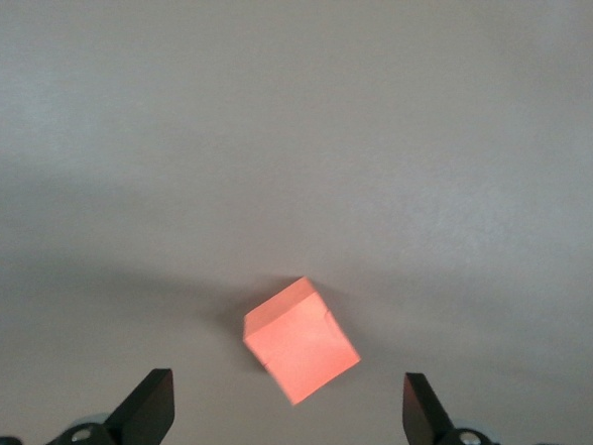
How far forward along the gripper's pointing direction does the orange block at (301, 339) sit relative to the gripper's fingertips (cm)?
11 cm.

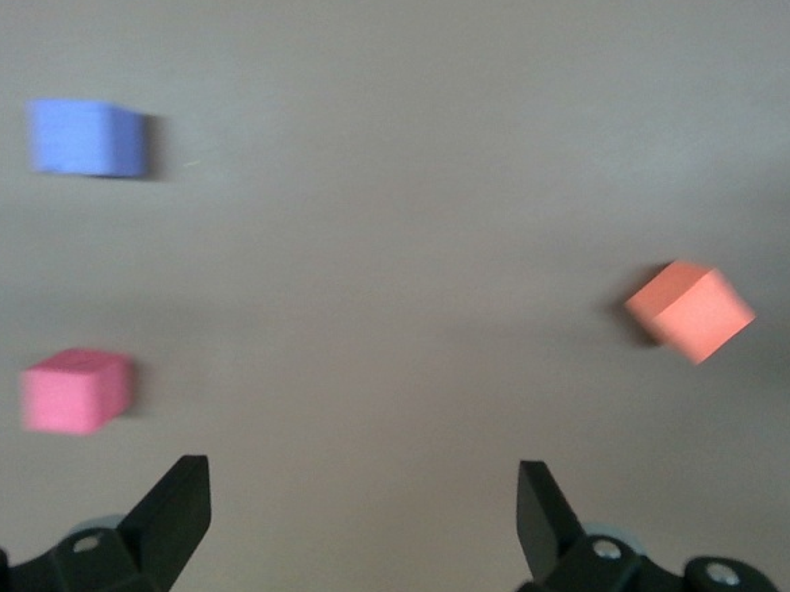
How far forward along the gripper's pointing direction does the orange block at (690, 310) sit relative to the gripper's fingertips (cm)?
30 cm.

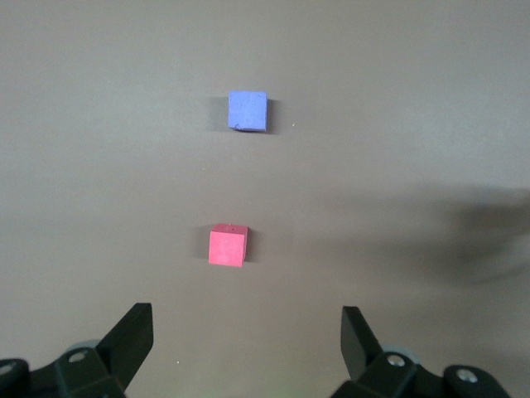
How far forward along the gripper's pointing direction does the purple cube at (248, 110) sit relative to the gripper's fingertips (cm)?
37 cm.

